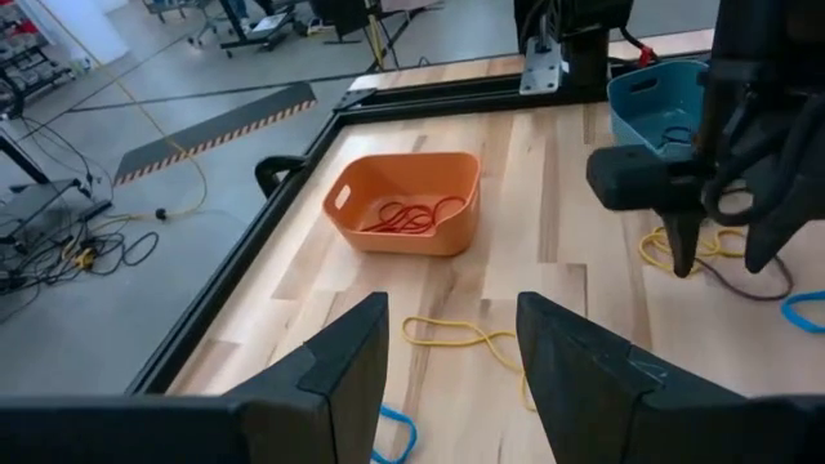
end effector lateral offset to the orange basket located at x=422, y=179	left by 0.5 centimeters
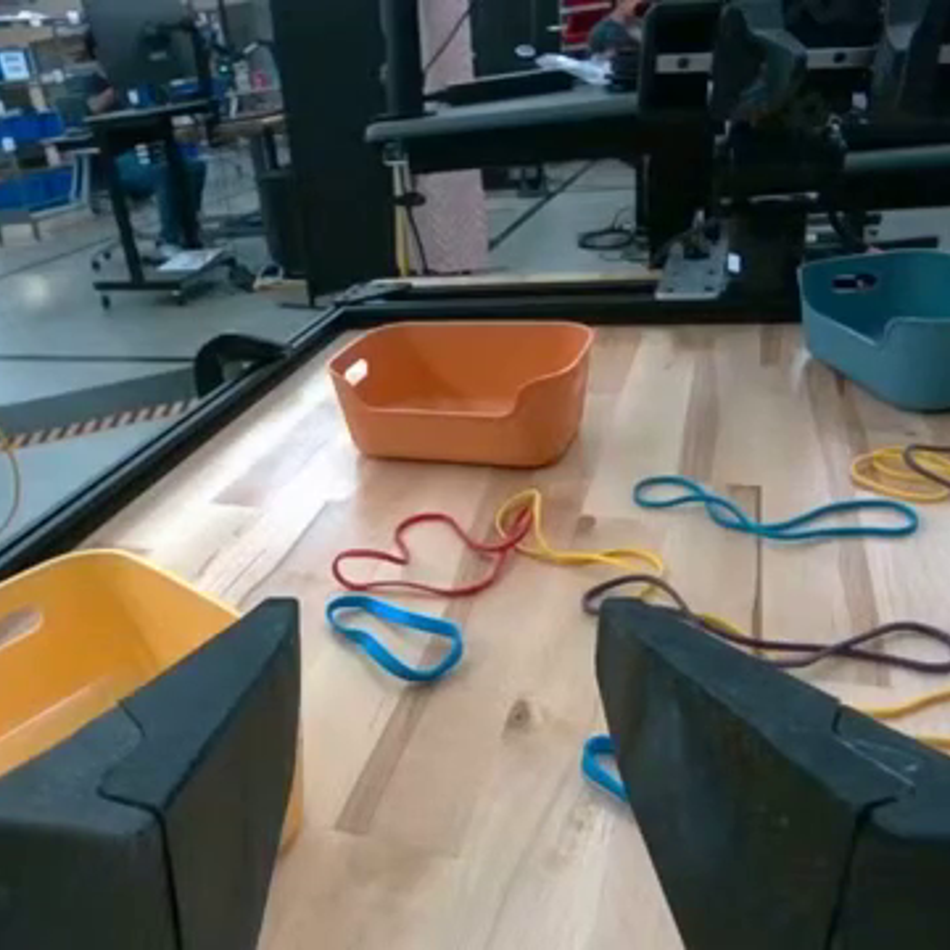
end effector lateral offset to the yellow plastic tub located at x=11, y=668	left by 15.7 centimeters
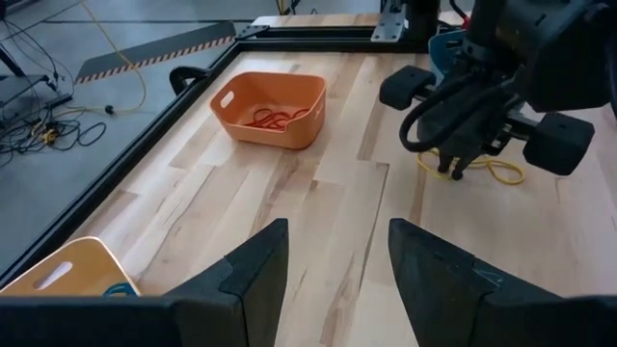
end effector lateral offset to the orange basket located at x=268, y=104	left by 8.0 centimeters
